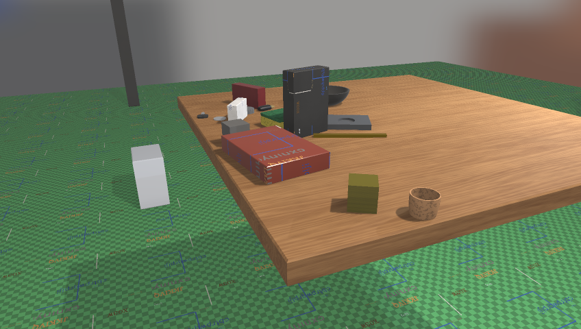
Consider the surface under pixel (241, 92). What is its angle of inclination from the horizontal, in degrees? 90
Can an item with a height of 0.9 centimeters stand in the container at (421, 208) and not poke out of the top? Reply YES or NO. YES.
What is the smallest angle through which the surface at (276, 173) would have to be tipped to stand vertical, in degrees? 0
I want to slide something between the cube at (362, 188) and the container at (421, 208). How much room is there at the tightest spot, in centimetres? 3.3
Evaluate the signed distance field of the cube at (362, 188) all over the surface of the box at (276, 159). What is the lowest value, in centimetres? 8.3
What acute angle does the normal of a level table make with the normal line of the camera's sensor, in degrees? 67
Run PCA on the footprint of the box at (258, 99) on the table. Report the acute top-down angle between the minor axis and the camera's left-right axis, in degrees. 47
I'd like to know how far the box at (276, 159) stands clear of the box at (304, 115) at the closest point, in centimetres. 2.0
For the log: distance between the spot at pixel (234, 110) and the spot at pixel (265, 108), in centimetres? 11.2
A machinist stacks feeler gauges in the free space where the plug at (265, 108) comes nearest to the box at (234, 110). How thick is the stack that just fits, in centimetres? 3.9
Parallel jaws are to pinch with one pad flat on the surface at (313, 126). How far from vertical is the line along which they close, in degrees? 90
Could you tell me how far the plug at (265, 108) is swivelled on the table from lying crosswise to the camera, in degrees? 42
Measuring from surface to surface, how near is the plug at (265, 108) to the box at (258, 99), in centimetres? 0.5
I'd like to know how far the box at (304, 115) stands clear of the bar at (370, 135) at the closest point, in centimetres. 0.5
